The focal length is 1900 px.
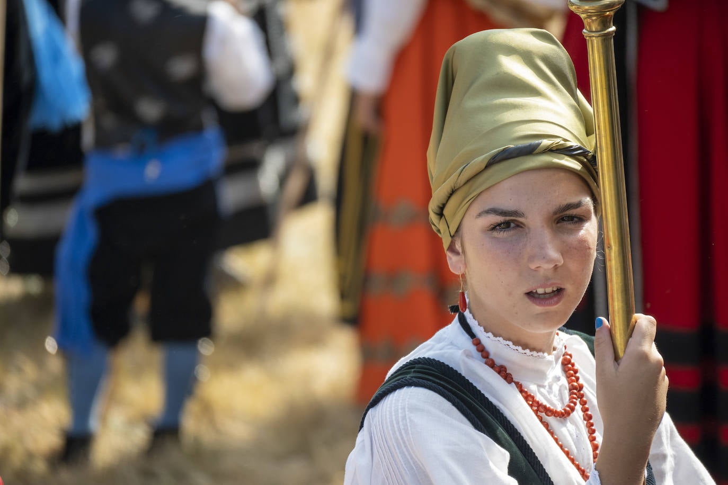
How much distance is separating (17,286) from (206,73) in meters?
3.51

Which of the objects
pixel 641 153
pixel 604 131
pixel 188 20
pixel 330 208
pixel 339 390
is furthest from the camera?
pixel 330 208

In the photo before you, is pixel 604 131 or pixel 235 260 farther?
pixel 235 260

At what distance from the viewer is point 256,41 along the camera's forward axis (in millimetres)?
7344

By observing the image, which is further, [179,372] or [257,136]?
[257,136]

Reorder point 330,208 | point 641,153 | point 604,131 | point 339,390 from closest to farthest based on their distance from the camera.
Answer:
point 604,131
point 641,153
point 339,390
point 330,208

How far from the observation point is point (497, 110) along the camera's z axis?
2.69 meters

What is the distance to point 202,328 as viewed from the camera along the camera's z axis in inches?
273

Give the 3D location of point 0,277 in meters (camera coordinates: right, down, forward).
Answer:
(-1.94, 0.19, 10.14)

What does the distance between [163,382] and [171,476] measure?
0.54 m

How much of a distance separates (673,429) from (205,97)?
4.07 metres

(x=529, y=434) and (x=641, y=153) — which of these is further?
(x=641, y=153)

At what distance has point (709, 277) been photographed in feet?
15.4

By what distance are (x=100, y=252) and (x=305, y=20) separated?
35.1ft

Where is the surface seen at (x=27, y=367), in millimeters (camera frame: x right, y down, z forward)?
(-1453, 539, 8203)

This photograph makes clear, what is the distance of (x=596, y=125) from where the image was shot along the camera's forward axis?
7.98 feet

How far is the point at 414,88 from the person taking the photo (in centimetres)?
702

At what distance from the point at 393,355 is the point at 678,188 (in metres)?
2.86

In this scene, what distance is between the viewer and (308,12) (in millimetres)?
17516

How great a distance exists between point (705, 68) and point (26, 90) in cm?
361

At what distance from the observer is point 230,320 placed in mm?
9242

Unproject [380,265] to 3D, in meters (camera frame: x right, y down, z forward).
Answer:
(0.06, 0.09, 7.33)

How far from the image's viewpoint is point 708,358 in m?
4.78
